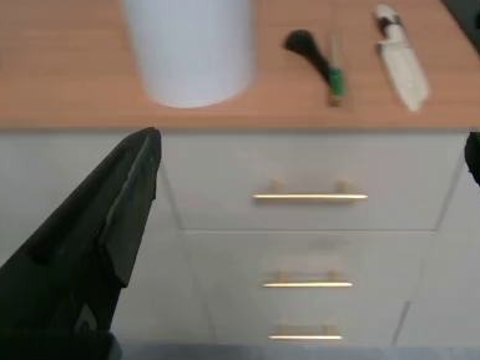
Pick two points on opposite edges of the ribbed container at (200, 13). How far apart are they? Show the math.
True size: about 13.1 cm
Opposite edges: (128, 20), (251, 9)
Size in the image = sqrt((251 - 128)^2 + (20 - 9)^2) = 123 px
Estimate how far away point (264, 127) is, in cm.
47.3
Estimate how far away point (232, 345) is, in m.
0.971
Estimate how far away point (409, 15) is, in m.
0.662
